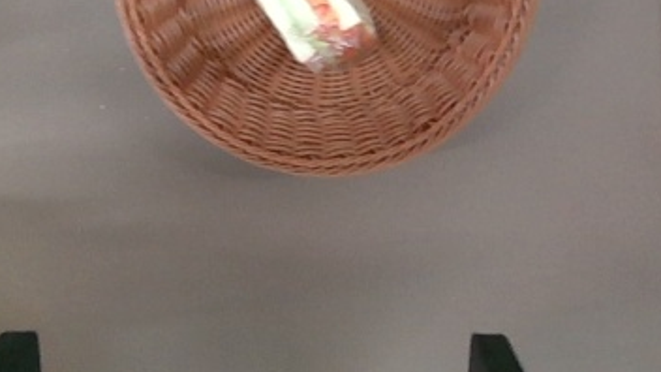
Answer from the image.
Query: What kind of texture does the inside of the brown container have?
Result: A woven, wicker-like texture
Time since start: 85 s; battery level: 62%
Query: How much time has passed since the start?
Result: 85 seconds have passed since the start.
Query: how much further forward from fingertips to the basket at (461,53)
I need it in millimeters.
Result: 394
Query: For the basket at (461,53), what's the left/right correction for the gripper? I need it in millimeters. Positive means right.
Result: 124
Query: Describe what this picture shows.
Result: A round brown basket holding a small item in clear wrapping sits on a plain grey surface, with two dark gripper tips at the bottom edge.
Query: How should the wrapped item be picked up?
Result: Gently, without squeezing it hard
